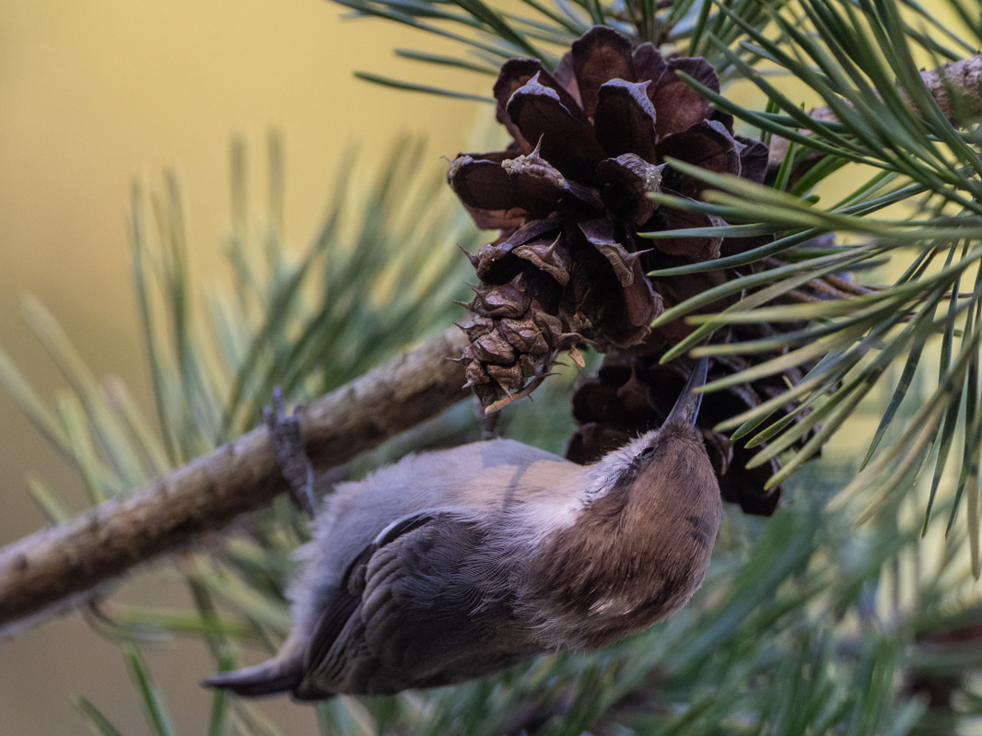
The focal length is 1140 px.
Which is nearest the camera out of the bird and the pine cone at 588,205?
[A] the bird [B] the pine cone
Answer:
[B]
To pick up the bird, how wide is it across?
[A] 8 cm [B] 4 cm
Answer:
[B]
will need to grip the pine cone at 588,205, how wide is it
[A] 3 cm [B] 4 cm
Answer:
[B]
